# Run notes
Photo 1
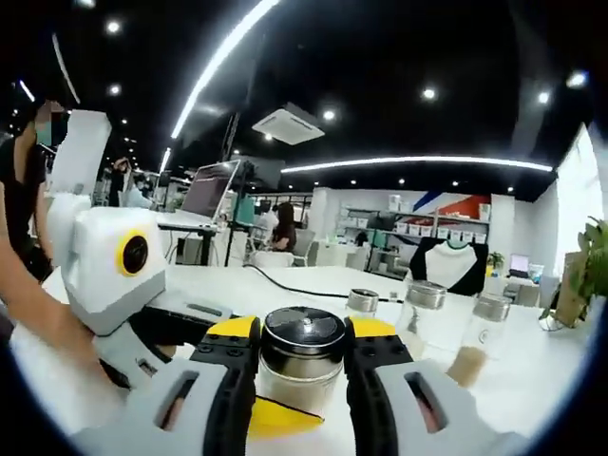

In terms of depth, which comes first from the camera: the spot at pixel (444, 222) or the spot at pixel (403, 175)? The spot at pixel (444, 222).
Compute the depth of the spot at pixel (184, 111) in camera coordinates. Approx. 2.57 metres.
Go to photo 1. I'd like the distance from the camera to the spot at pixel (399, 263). Approx. 3.66 metres.
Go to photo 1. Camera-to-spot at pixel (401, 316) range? Approx. 0.22 metres.
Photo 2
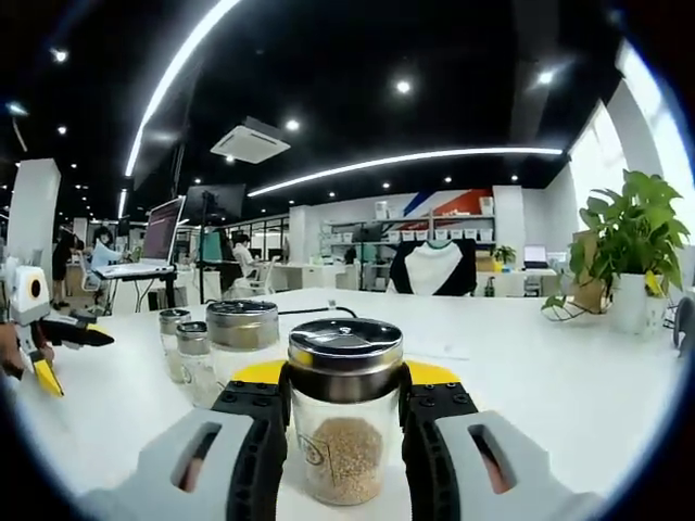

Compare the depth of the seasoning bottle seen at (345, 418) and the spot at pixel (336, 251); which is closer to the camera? The seasoning bottle seen at (345, 418).
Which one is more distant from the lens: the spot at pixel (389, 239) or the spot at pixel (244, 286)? The spot at pixel (389, 239).
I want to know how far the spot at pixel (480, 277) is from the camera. Approx. 2.29 metres.
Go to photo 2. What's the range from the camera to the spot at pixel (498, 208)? Approx. 3.97 metres.
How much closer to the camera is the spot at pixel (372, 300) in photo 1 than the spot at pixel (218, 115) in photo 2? 2.04 metres.
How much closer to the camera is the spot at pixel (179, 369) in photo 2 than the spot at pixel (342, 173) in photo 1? 5.37 metres.
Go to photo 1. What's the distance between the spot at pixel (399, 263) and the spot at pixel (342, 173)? Approx. 3.09 metres.
